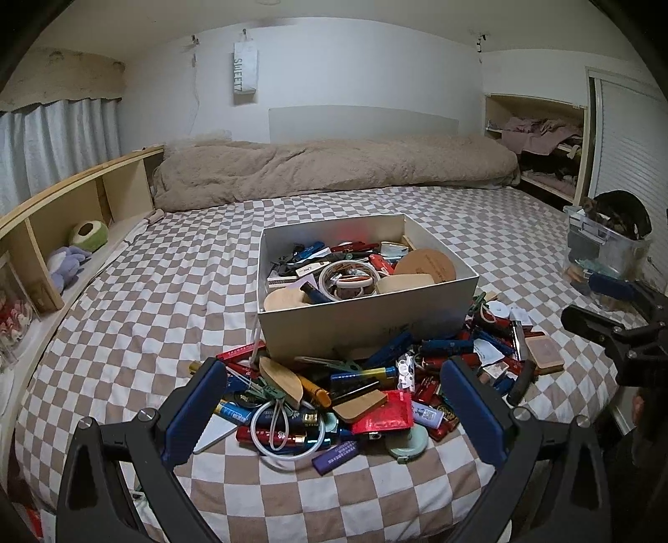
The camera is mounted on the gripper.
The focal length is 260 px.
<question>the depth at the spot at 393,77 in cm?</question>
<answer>106.2</answer>
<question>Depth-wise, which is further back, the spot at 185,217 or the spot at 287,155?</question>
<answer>spot at 287,155</answer>
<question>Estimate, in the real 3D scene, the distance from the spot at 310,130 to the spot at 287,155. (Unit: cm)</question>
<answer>28.0</answer>
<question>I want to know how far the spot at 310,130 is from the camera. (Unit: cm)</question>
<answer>118.6</answer>
